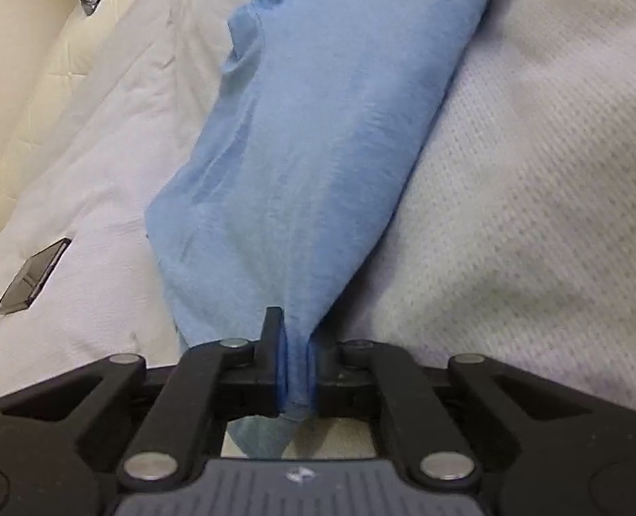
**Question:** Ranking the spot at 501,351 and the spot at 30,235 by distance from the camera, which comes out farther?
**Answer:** The spot at 30,235

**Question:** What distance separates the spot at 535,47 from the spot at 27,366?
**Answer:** About 38.3 cm

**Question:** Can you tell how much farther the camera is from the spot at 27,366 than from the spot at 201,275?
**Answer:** About 10.6 cm

